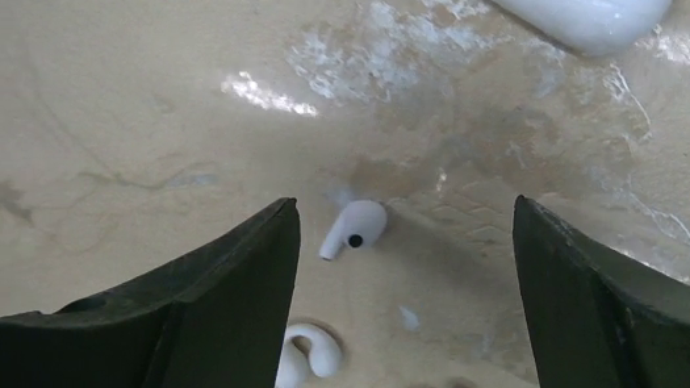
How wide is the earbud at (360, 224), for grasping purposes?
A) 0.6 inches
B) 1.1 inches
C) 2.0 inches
A
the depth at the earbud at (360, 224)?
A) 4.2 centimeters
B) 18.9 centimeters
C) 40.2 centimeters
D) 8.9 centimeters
B
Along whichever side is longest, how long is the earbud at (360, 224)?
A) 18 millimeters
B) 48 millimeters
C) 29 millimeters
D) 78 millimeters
C
